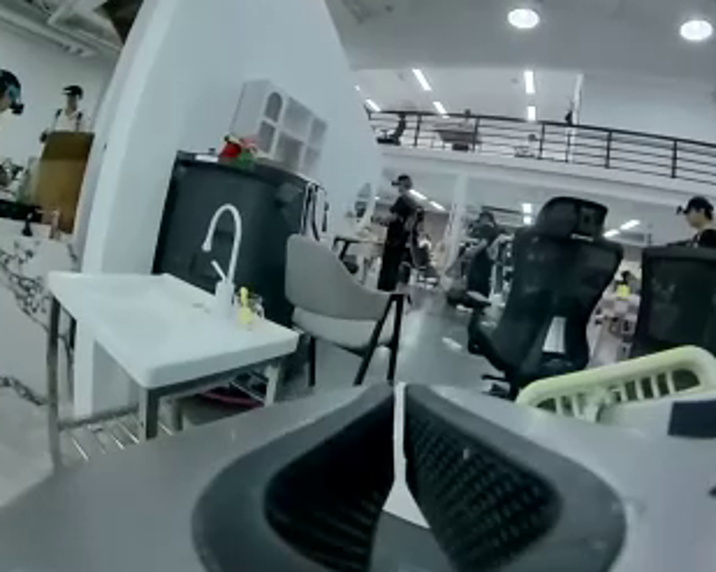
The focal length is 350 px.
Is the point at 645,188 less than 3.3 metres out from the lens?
nope

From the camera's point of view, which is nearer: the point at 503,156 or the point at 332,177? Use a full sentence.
Measured from the camera, the closer of the point at 503,156 and the point at 332,177 is the point at 332,177.

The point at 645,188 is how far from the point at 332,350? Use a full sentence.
distance from the point at 332,350 to the point at 645,188 is roughly 6.0 metres

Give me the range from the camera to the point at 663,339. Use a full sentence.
The camera is separated from the point at 663,339 by 1.0 metres.

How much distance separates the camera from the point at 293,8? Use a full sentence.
The distance from the camera to the point at 293,8 is 2.7 metres.

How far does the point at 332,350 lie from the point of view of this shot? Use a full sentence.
By my estimate, the point at 332,350 is 2.4 metres from the camera.

